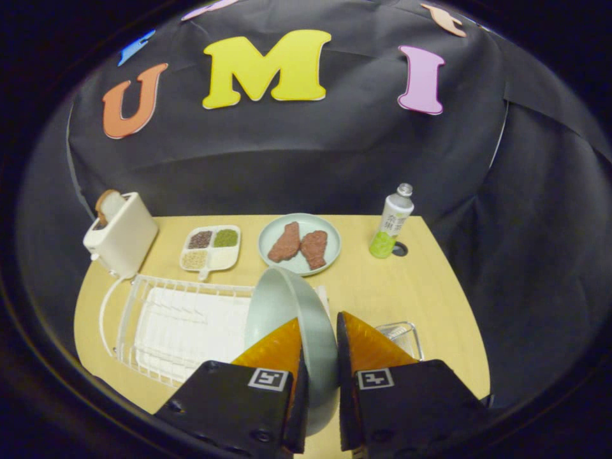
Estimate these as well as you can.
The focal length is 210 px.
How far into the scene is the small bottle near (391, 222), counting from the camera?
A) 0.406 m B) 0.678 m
A) 0.406 m
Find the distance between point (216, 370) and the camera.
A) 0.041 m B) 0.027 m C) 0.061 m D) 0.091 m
C) 0.061 m
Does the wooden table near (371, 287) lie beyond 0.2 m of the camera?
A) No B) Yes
B) Yes
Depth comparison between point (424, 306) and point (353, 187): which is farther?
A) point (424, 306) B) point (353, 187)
B) point (353, 187)
